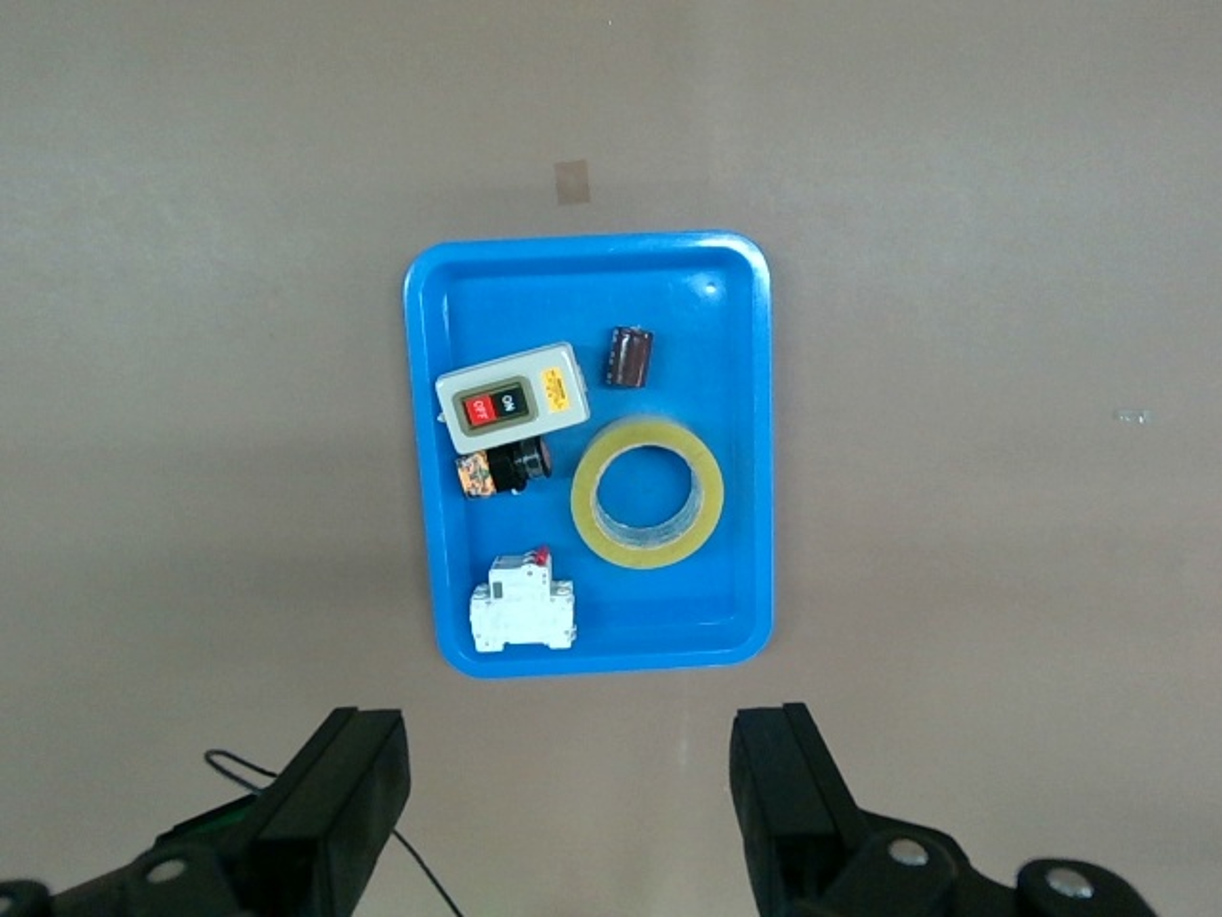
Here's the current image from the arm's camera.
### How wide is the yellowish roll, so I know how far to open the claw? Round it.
around 11 centimetres

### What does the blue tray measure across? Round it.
around 26 centimetres

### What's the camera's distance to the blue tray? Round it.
around 55 centimetres

